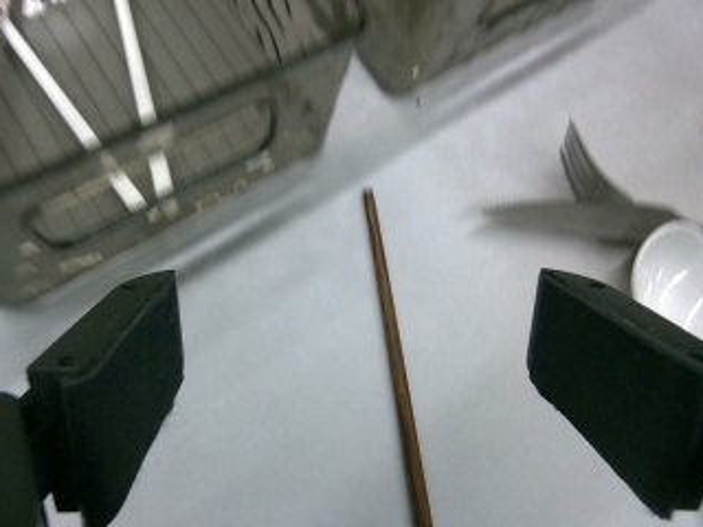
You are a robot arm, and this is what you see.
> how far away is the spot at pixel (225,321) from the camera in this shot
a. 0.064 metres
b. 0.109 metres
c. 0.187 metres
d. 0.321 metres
c
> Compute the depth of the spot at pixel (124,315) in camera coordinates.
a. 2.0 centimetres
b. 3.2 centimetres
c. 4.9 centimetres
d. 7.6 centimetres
d
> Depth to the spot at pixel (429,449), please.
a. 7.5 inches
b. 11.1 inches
a
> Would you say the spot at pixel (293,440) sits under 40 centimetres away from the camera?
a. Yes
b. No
a
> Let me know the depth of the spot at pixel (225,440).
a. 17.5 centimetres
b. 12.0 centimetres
a
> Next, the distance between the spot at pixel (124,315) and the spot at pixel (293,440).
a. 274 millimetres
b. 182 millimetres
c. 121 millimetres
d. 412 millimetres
c
